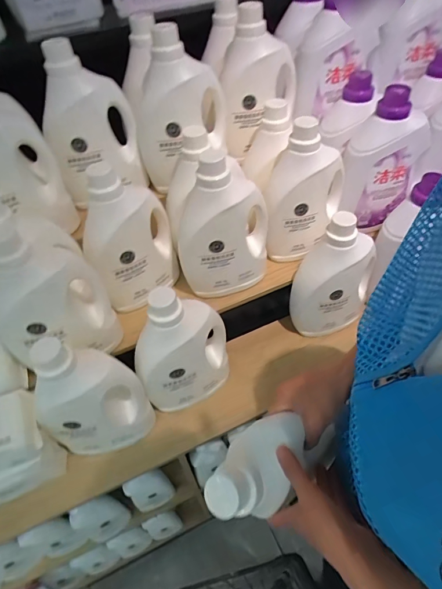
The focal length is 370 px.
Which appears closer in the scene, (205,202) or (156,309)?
(156,309)

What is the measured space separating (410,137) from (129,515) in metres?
1.11

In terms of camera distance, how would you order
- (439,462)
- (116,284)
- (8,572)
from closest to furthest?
(439,462), (116,284), (8,572)

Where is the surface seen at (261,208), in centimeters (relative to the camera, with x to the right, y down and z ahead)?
(8.1, -17.3, 75.1)

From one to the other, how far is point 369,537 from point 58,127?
32.20 inches

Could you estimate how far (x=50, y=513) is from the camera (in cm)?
71.0

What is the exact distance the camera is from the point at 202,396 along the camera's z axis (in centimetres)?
81.5

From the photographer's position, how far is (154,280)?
830 mm

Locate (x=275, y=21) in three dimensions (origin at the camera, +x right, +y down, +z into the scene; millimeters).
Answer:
(141, -713, 975)

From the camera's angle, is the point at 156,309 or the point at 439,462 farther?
the point at 156,309

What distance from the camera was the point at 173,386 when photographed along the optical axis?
0.73 m

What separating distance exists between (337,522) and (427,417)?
0.19 metres

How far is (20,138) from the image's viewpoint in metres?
0.67

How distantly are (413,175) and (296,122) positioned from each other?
345mm

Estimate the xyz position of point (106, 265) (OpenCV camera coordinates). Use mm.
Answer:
(-220, -55, 719)

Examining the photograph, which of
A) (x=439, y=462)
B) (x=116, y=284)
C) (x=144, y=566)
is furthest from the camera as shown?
(x=144, y=566)

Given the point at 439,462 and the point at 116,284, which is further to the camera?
the point at 116,284

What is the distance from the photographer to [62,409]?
606 mm

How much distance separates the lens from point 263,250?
82.9 centimetres

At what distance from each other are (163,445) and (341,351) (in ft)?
1.51

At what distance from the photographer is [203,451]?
85.0 cm

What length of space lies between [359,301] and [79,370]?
0.63 metres

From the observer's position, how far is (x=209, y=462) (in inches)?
34.30
